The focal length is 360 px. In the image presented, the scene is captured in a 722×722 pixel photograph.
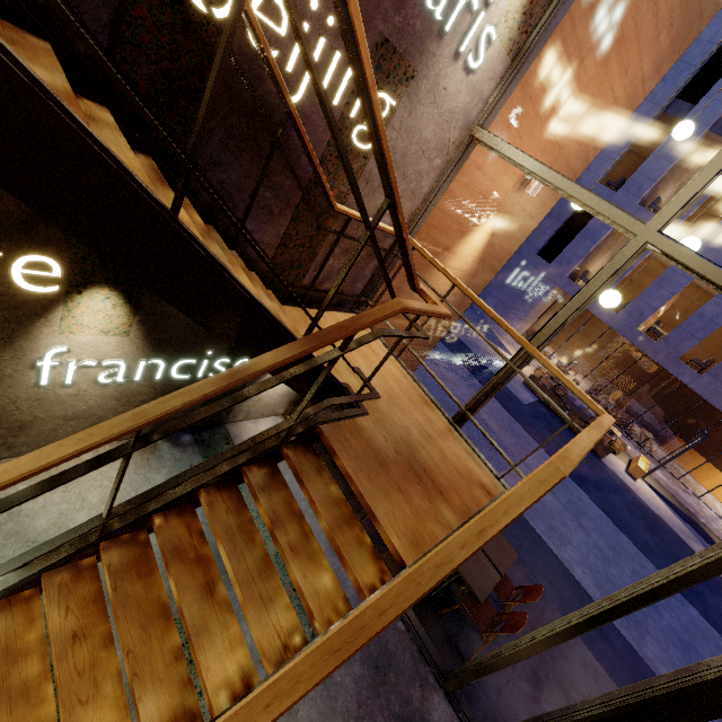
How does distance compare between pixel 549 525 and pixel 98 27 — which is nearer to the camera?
pixel 98 27

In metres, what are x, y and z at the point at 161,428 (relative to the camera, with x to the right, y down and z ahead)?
(-1.00, 0.34, 1.82)

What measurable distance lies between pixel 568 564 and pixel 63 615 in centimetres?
893

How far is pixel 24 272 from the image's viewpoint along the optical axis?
242 centimetres

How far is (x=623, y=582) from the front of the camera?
842cm

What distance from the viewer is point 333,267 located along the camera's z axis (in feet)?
13.4

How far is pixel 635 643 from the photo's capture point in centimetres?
706

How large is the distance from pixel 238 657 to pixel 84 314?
8.76ft

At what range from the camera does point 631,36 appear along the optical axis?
160 inches

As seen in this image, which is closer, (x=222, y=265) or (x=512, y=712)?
(x=222, y=265)

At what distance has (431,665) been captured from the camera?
4148mm

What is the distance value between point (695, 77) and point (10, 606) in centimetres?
3180

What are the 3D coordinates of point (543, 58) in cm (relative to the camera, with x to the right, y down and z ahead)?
(181, -301, 359)

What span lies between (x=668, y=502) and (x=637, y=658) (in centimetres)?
1054

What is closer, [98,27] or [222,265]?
[222,265]

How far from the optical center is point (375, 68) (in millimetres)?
2758

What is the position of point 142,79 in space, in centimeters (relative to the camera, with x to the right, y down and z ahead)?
(-126, -162, 208)

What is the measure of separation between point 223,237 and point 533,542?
8328 millimetres

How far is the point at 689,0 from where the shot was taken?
4.18 m

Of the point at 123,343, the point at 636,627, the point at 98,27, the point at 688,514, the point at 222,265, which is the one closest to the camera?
the point at 222,265

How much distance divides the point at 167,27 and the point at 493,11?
2.58 m

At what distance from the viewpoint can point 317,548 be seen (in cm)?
234

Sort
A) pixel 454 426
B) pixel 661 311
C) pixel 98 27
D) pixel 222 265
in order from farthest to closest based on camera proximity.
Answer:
pixel 661 311
pixel 454 426
pixel 98 27
pixel 222 265
